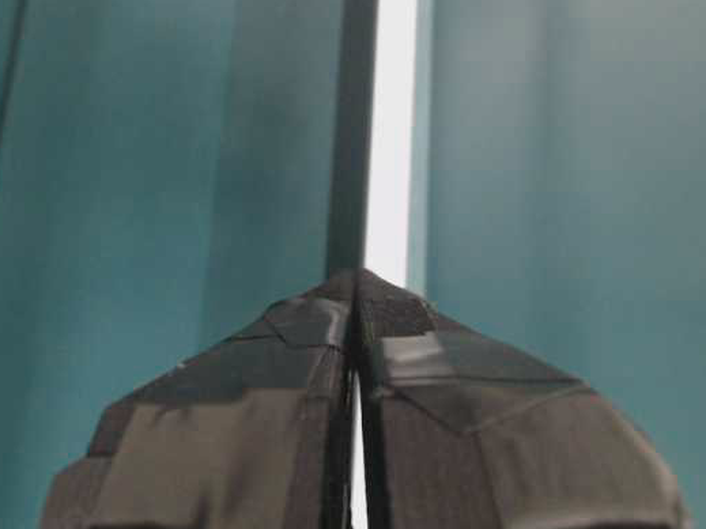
* **range to the wooden board at pixel column 393, row 94:** 37.2 cm
* **range to the surface at column 412, row 177:** 36.4 cm
* **range to the surface at column 328, row 19:** 38.2 cm
* **range to the surface at column 663, row 404:** 34.0 cm
* **range to the surface at column 189, row 116:** 36.7 cm
* **range to the surface at column 23, row 524:** 31.8 cm
